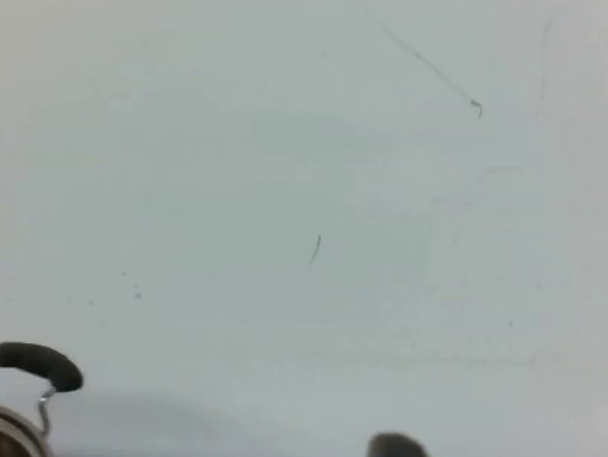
- camera to the spot at pixel (429, 441) distance pls
A: 56.6 inches B: 26.8 inches C: 12.7 inches
- B
- From the camera's point of view, is the spot at pixel (156, 414) more than 70 inches away?
A: No B: Yes
- A
- If you stretched a string from the spot at pixel (364, 143) straight to the spot at pixel (261, 15), how long would it be?
A: 4.2 inches B: 8.2 inches
- A
- What's the depth of the spot at pixel (539, 131) in this frame?
A: 22.7 inches B: 37.6 inches C: 8.2 inches D: 13.7 inches
- A
- Work out how far the spot at pixel (261, 15) is from the camera's viewpoint.
A: 100.7 inches B: 47.9 inches C: 22.8 inches
- C
